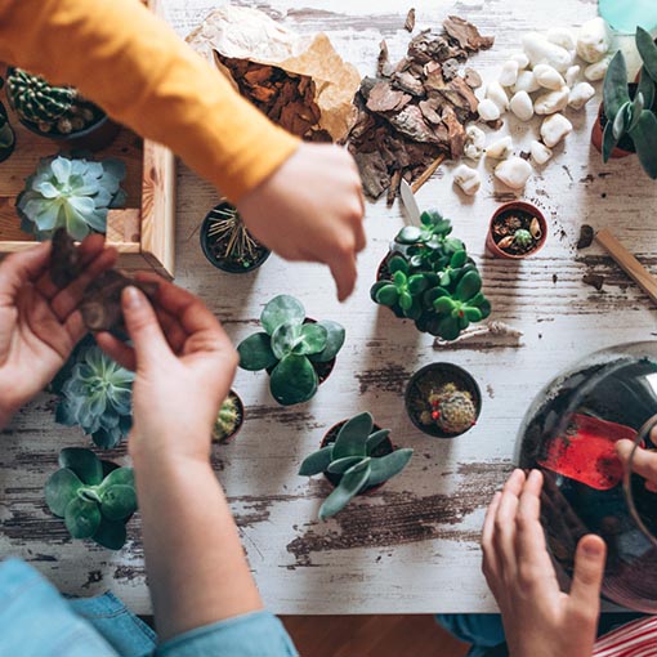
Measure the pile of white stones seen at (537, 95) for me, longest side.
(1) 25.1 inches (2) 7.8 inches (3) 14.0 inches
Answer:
(2)
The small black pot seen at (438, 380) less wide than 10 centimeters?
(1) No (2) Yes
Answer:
(2)
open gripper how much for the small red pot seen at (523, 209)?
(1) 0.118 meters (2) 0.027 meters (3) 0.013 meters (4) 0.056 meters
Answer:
(4)
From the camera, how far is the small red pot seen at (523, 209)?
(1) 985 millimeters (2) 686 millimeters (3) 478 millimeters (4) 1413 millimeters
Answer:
(1)
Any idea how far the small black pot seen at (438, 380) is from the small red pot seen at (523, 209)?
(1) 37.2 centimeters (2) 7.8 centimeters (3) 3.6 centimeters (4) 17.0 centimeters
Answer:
(4)
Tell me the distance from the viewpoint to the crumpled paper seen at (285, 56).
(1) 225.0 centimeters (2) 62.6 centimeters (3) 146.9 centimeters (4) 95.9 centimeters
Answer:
(4)
